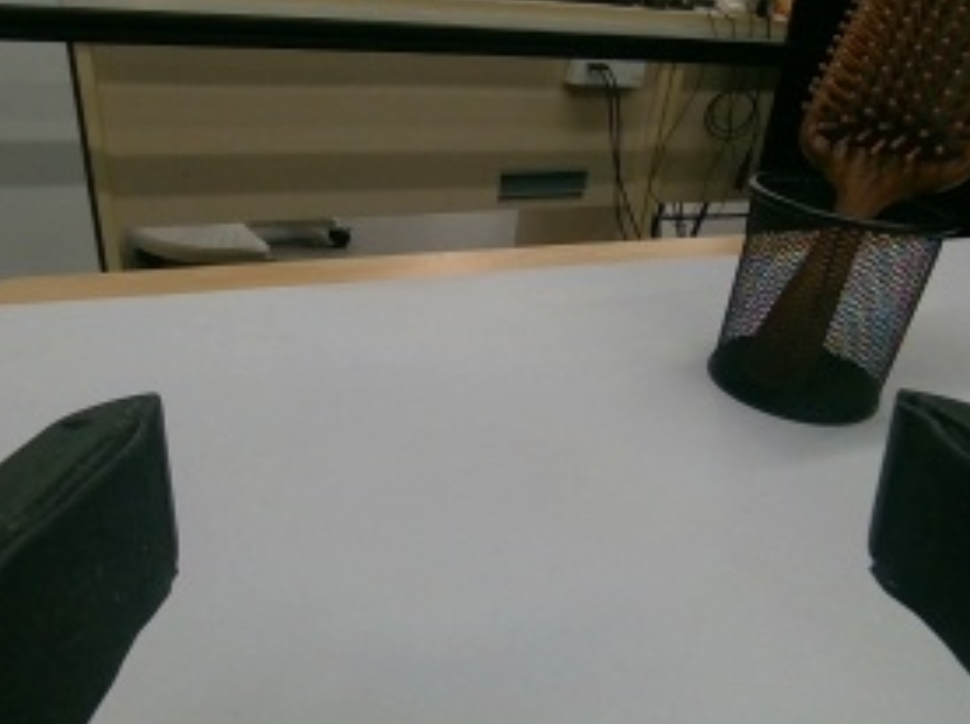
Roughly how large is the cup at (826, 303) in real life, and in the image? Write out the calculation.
Actual size ≈ 9.5 cm
Opposite edges: (798, 417), (849, 217)
Size in pixels = √((849 - 798)² + (417 - 217)²) = 206 px
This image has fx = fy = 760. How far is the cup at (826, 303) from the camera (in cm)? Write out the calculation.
Distance = focal length · actual size / size in pixels = 760 · 9.5 / 206 = 35.0 cm
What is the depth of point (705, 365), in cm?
40.3
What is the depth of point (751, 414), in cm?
36.2
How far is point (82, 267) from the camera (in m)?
1.369
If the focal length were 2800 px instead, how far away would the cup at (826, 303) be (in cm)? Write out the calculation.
Distance = focal length · actual size / size in pixels = 2800 · 9.5 / 206 = 129.1 cm
